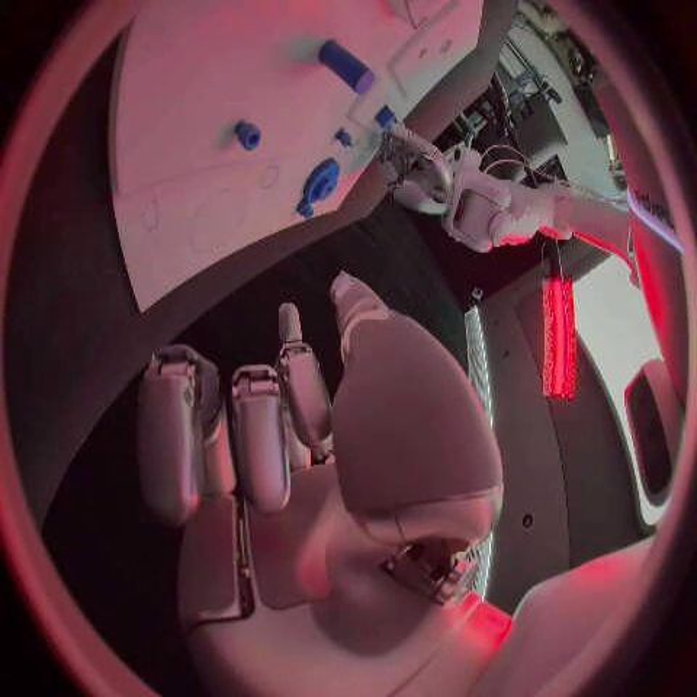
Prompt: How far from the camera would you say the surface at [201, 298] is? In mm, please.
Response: ~225 mm

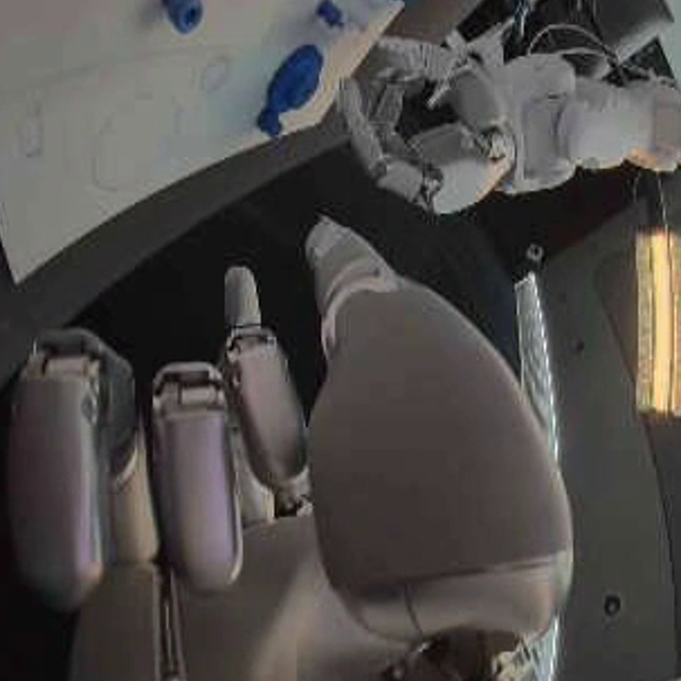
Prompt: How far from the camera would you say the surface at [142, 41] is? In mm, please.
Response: ~88 mm

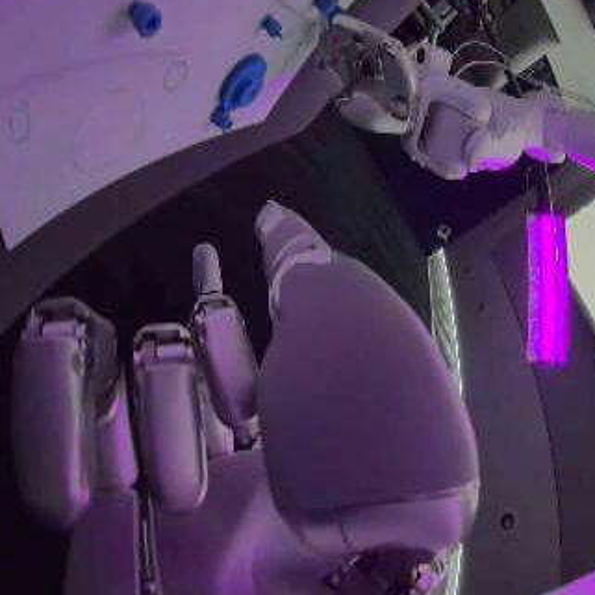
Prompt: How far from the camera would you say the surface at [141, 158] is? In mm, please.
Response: ~193 mm

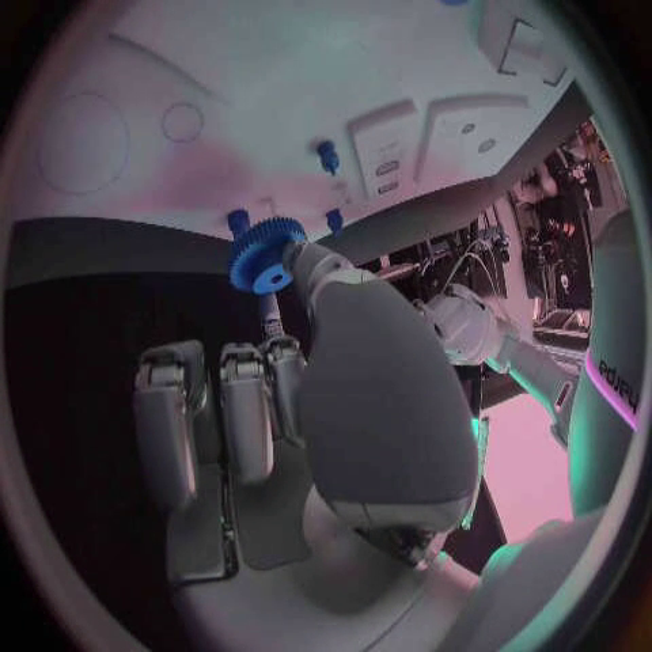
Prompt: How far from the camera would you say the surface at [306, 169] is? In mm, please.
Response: ~136 mm

